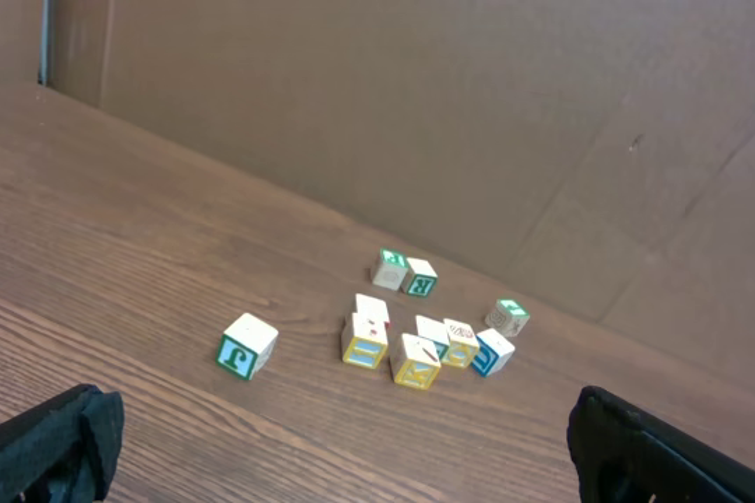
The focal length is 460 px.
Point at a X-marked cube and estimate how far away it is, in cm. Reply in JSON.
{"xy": [362, 340], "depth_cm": 36.1}
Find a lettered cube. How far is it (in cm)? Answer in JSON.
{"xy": [509, 316], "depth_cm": 48.7}
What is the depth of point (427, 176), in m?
0.591
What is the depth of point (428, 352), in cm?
37.4
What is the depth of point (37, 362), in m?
0.274
